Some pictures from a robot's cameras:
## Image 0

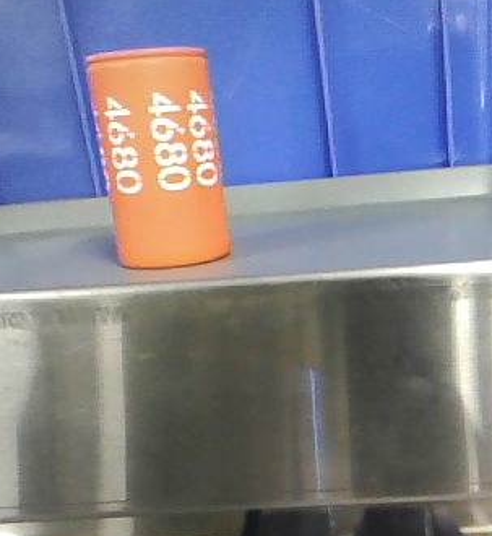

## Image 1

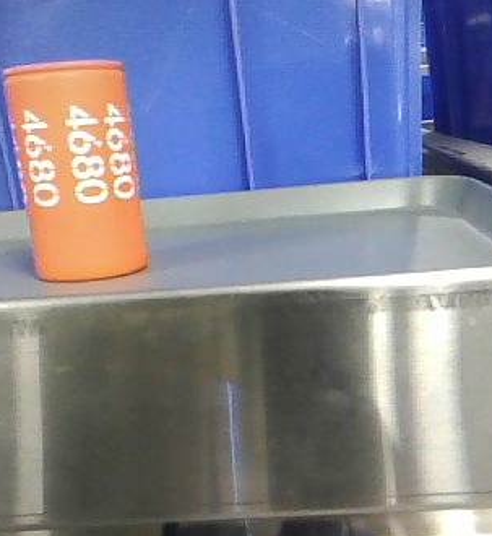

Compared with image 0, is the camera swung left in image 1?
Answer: no
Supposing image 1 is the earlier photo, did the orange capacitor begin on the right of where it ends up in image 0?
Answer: no
